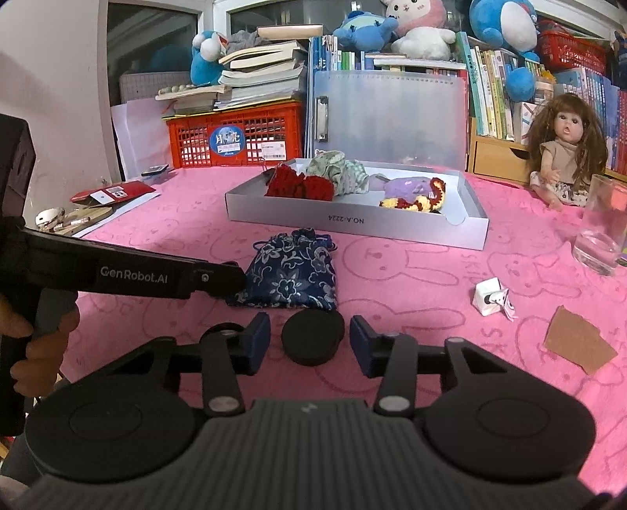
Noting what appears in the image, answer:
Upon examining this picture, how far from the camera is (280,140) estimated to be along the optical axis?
626 mm

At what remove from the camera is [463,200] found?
0.386 m

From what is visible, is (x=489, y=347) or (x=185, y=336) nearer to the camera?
(x=489, y=347)

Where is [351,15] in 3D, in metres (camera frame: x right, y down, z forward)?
(0.107, -0.600, 0.568)

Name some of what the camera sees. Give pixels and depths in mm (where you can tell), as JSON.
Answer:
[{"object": "box", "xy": [353, 222], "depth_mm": 301}, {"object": "cardboard scrap", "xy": [576, 341]}, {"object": "pouch", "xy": [294, 275], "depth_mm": 199}, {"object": "glass", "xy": [600, 235]}]

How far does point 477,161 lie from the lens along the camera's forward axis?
53.0 cm

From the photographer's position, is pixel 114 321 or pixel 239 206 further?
pixel 239 206

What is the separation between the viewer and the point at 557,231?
1.002ft

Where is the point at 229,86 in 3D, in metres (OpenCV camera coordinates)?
(-0.186, -0.378, 0.584)

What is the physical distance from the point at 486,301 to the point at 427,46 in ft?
1.960

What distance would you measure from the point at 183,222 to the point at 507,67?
73.8 centimetres

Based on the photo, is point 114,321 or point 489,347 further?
point 114,321

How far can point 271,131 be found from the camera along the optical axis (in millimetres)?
623

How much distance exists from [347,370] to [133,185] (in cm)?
56.5

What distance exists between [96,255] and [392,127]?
0.587 metres

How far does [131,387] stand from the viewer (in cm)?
5.5

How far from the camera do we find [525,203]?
392mm

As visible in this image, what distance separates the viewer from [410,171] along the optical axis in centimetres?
46.8
